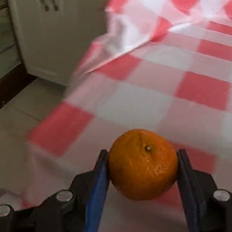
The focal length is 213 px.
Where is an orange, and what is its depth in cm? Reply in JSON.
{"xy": [143, 165], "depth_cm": 9.8}
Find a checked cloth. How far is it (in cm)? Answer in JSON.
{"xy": [214, 84], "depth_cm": 24.0}
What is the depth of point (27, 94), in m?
1.30
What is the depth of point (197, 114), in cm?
20.1
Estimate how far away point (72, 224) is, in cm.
6.6
